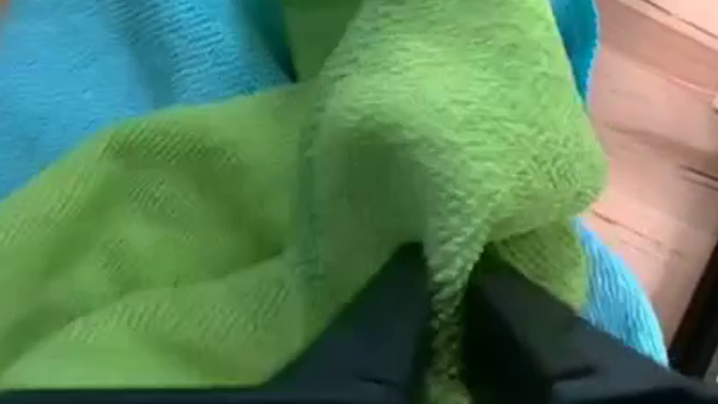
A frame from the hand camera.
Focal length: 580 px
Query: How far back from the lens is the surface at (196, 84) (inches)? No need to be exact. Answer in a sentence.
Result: Looking through the camera, the surface at (196, 84) is about 6 in away.
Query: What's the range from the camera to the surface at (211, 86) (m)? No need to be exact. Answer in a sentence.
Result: From the lens, the surface at (211, 86) is about 0.15 m away.
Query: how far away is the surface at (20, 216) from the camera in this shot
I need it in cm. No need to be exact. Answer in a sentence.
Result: From the lens, the surface at (20, 216) is about 14 cm away.
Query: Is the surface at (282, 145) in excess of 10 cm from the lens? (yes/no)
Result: Yes
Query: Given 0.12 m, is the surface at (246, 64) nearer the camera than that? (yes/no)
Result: No
